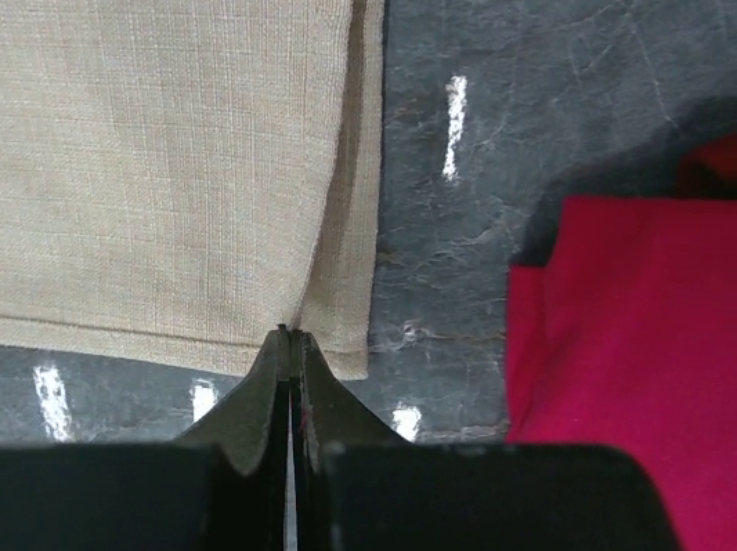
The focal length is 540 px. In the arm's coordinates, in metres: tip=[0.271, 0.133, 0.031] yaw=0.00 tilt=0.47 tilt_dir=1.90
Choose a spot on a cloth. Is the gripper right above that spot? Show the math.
Cloth: pixel (122, 129)
Where the gripper would land: (301, 311)
Gap right in the image ≈ -0.051 m
Gap up in the image ≈ 0.053 m
Image right, in the arm's axes = (cos(yaw), sin(yaw)) = (cos(0.00), sin(0.00)) = (1.000, 0.000)
Image up, in the arm's axes = (-sin(yaw), cos(yaw)) = (0.000, 1.000)
Move = gap right · image right + gap up · image up = -0.051 · (1.000, 0.000) + 0.053 · (0.000, 1.000) = (-0.051, 0.053) m
Goal = tip + move = (0.271, 0.133) + (-0.051, 0.053) = (0.220, 0.186) m
Length of the move = √((-0.051)² + 0.053²) = 0.074 m
Lined up (within 0.02 m)? 0.074 ≥ 0.02, so no
